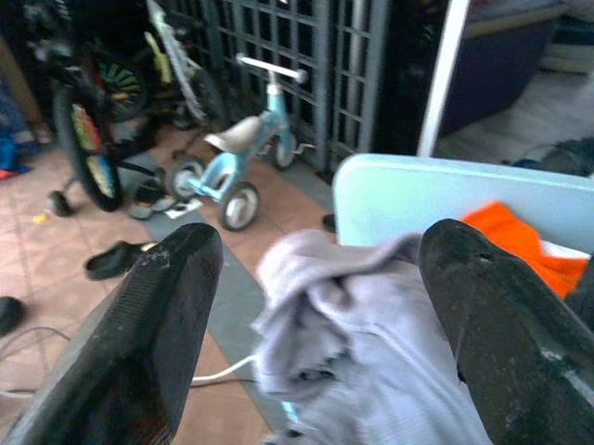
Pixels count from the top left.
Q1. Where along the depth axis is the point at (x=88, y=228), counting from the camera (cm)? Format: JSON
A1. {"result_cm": 128.1}

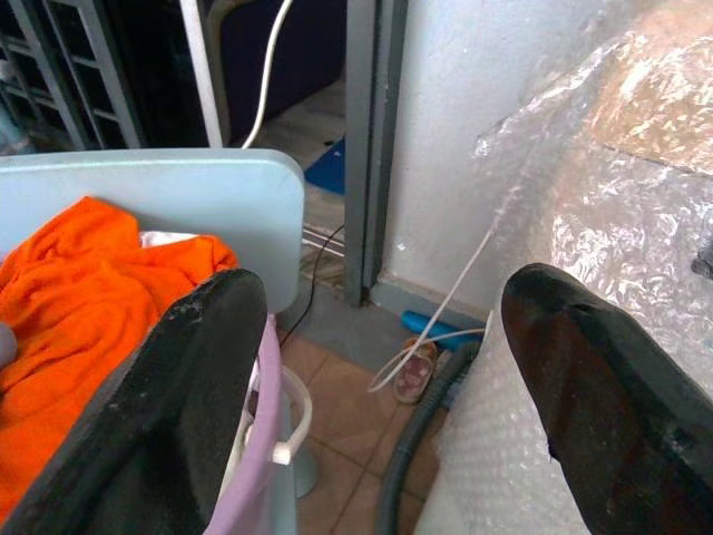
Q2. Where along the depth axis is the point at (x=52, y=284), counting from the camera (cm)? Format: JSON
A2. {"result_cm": 33.0}

